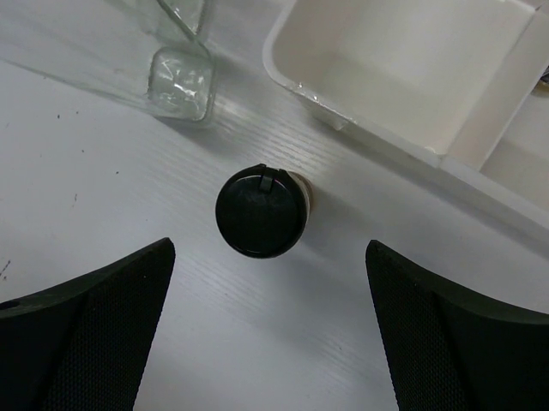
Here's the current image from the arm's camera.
**Question:** Distance of the tray at 360,128 from the lens?
**Answer:** It's roughly 0.157 m from the lens.

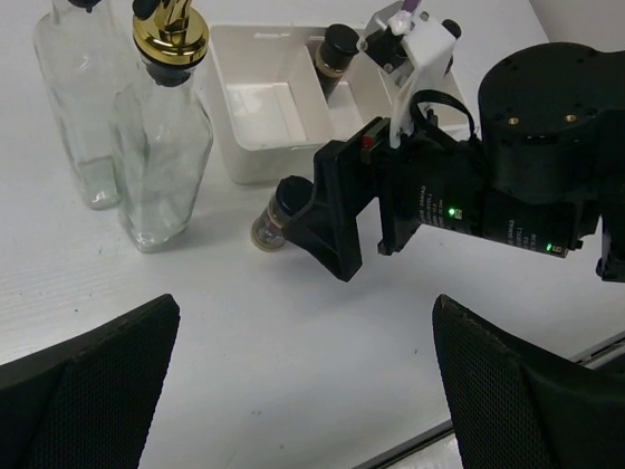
**Question:** Distance of the small jar at 271,218 from the lens?
**Answer:** It's roughly 0.407 m from the lens.

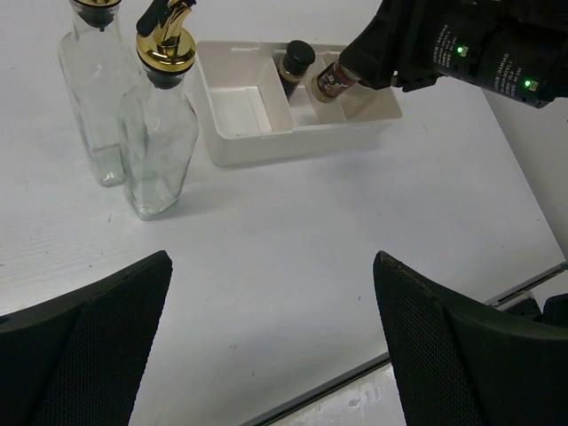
**Question:** Distance of the dark spice jar at 330,82 from the lens?
**Answer:** It's roughly 0.419 m from the lens.

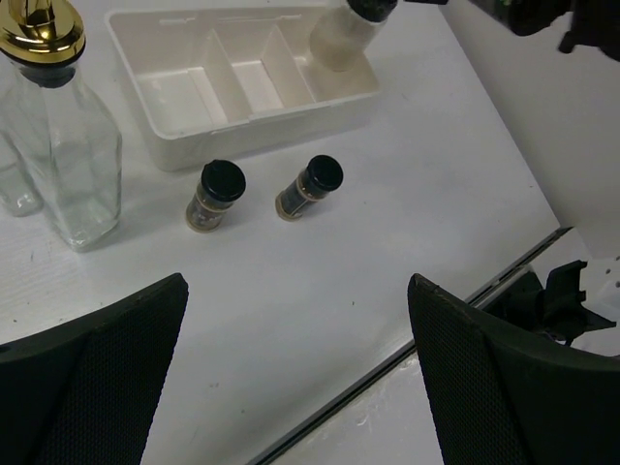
**Question:** Distance of the whitish jar at 339,44 from the lens?
**Answer:** It's roughly 0.437 m from the lens.

